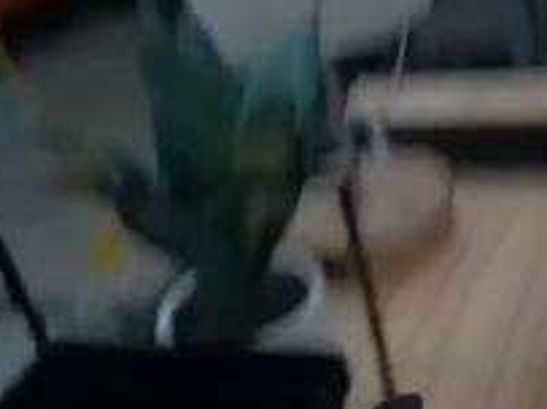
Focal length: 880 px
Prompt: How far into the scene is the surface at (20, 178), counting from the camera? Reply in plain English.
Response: Roughly 3.06 m.

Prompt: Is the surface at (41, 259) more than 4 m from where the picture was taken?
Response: Nope

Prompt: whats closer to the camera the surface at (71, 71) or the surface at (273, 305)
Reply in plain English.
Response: The surface at (273, 305) sits closer.

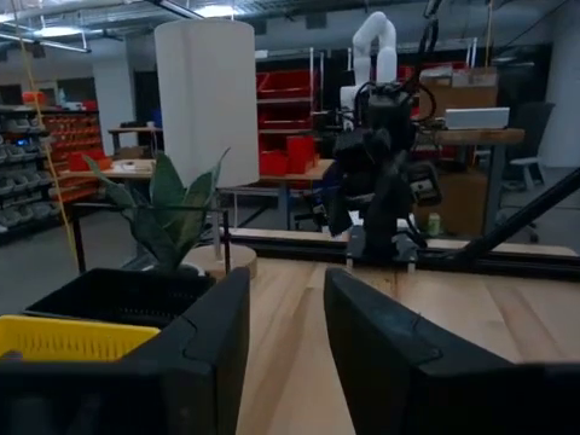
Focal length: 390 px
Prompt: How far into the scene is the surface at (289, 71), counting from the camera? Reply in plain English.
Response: Roughly 4.25 m.

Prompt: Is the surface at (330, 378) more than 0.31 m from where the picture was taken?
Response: Yep

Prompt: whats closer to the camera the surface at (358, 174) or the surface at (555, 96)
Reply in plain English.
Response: The surface at (358, 174) sits closer.

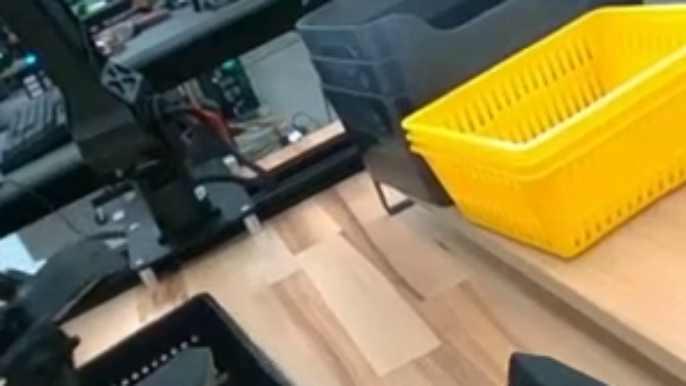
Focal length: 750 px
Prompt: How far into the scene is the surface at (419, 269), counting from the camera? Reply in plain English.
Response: Roughly 0.51 m.

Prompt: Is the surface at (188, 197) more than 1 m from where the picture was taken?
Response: Nope

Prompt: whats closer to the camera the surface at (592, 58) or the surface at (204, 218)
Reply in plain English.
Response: The surface at (592, 58) sits closer.

